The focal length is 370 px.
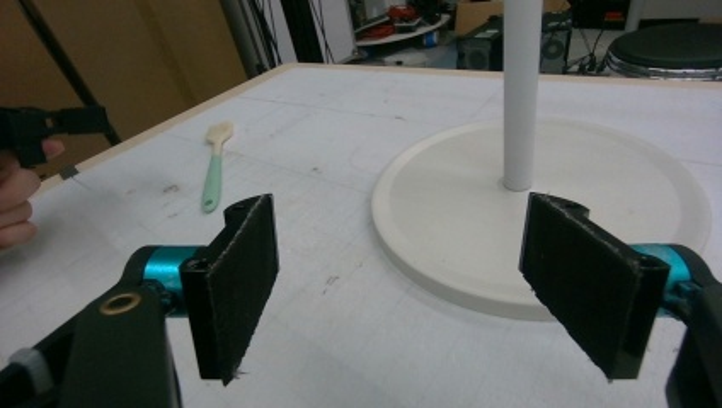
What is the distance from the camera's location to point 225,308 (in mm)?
72

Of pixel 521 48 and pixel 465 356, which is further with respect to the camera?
pixel 521 48

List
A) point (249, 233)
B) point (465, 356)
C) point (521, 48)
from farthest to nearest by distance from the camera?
point (521, 48) > point (465, 356) > point (249, 233)

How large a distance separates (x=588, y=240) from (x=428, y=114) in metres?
0.343

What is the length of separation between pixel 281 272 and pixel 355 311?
0.214ft

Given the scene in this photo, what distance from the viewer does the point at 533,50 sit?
0.660 ft

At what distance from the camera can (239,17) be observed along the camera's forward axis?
79.41 inches

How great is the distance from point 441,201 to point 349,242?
7.0 centimetres

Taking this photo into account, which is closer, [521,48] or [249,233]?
[249,233]

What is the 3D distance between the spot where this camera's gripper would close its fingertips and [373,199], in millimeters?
164

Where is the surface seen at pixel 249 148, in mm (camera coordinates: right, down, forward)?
(-128, -63, 425)

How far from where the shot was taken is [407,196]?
0.272 meters

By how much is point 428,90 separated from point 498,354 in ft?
1.147

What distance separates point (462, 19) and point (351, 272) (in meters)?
2.545

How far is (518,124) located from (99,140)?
1912mm

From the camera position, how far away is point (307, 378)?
0.186 meters

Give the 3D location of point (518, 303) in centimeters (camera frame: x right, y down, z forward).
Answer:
(7.8, 5.0, 18.4)

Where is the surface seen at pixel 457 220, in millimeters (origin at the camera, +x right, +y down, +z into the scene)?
(62, 11, 240)

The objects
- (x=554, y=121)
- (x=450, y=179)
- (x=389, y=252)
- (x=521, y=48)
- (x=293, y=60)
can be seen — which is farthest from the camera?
(x=293, y=60)

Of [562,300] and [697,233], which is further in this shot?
[697,233]

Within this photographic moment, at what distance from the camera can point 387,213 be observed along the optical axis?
0.853ft

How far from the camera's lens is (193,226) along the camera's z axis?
317 mm

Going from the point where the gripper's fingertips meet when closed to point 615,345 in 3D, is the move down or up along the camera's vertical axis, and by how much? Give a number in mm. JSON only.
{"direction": "down", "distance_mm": 20}

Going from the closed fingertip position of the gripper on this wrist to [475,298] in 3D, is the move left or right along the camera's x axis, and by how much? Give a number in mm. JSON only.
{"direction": "right", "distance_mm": 51}

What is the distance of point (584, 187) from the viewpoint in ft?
0.785

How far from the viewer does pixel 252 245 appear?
8.7cm

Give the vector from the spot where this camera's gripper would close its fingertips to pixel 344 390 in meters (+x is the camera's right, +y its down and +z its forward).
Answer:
(-0.017, 0.083, 0.065)
